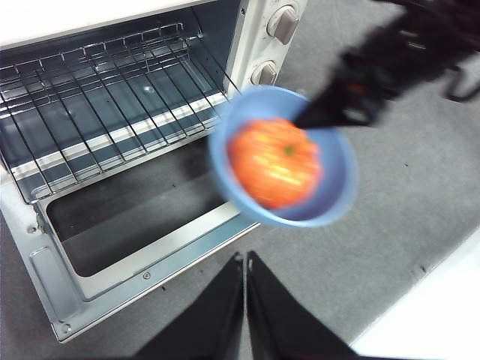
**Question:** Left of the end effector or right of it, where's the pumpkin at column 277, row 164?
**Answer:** right

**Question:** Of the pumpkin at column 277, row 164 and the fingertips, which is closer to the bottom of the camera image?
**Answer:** the fingertips

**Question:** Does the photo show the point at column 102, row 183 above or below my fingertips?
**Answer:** above

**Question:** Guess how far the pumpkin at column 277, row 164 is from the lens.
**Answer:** 293mm

